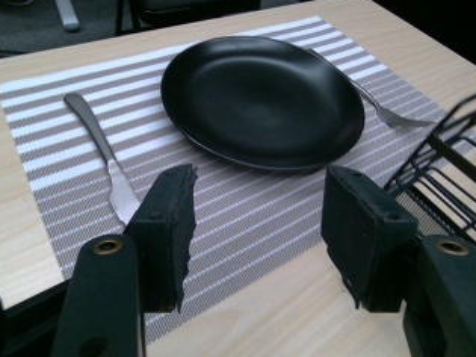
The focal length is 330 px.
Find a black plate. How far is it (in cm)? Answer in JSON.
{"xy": [260, 100], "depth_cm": 36.1}
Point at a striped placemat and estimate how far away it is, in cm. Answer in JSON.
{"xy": [245, 221], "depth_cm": 27.5}
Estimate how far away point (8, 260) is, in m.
0.233
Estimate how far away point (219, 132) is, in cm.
32.3
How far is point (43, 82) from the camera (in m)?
0.350
